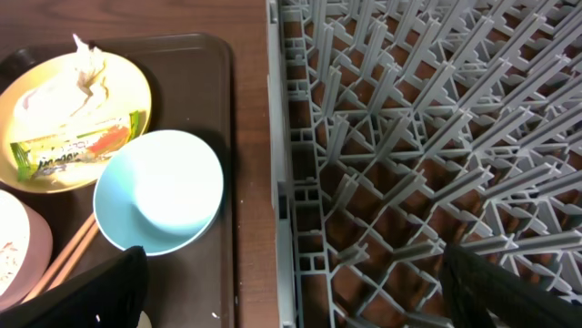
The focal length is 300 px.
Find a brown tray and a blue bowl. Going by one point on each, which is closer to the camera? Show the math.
Brown tray: pixel (183, 62), depth ≈ 38.4 cm
Blue bowl: pixel (160, 183), depth ≈ 30.9 cm
Depths: 30.9 < 38.4
Closer to the camera: blue bowl
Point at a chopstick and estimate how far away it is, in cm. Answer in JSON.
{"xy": [85, 233], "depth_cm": 29.8}
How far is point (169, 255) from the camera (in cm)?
29.1
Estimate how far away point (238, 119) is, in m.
0.352
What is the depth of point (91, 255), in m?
0.291
